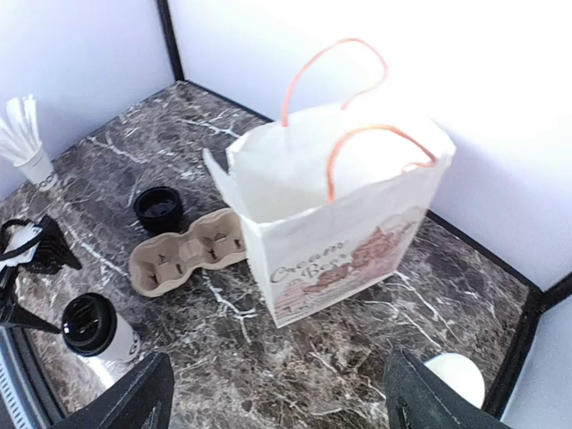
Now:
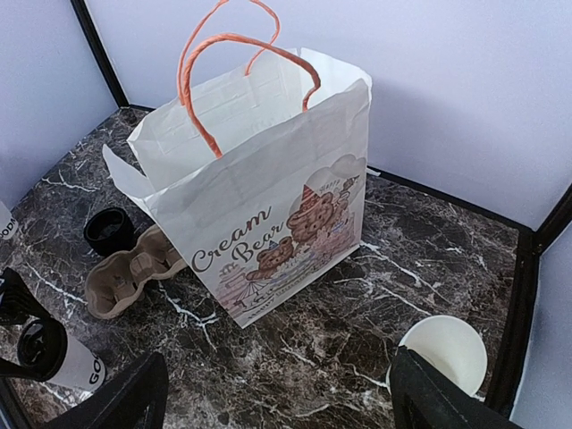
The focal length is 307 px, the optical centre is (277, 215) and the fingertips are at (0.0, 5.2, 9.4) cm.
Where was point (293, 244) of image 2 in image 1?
[348, 268]
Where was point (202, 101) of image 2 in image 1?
[300, 126]
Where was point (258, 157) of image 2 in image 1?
[355, 203]
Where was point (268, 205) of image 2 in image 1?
[346, 238]
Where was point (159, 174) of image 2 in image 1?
[247, 184]
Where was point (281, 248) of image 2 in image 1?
[339, 270]
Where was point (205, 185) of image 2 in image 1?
[311, 220]
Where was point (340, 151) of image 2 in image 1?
[411, 203]
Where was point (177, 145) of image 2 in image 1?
[267, 160]
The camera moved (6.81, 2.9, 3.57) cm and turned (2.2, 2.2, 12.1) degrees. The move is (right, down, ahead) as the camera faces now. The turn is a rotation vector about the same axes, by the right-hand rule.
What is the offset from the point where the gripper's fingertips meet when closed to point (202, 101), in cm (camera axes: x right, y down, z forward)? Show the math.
In image 1: (300, 126)
Lens distortion: too large to triangulate
Estimated depth ≈ 28.3 cm
Right of the camera ≈ -7.4 cm
Down from the camera ≈ -11.2 cm
From the fingertips = (right, down, depth) - fingertips = (-7.4, -11.2, 28.3) - (0.0, 5.2, 9.4) = (-7.4, -16.4, 18.9) cm
If I closed now, would that point be between the fingertips? no
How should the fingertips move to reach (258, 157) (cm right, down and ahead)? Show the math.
In image 1: (355, 203)
Lens distortion: small
With the camera's turn undone = (355, 203) rotated by (-2.2, -2.2, -12.1) degrees = (340, 200)
Parallax in x = 340 - 258 = 82 px
Pixels from centre = 340 - 277 = 63 px
Depth = (focal length × move right - pixels from centre × move ahead) / parallax = (307 × 6.81 - 63 × 3.57) / 82 = (2090.67 - 224.91) / 82 = 1865.76 / 82 = 22.8 cm
Right of the camera = (x - centre x) × depth / focal length = (258 - 277) × 22.8 / 307 = -1.4 cm
Down from the camera = (y - centre y) × depth / focal length = (157 - 215) × 22.8 / 307 = -4.3 cm
From the fingertips = (right, down, depth) - fingertips = (-1.4, -4.3, 22.8) - (0.0, 5.2, 9.4) = (-1.4, -9.5, 13.4) cm
If I closed now, would that point be between the fingertips? no
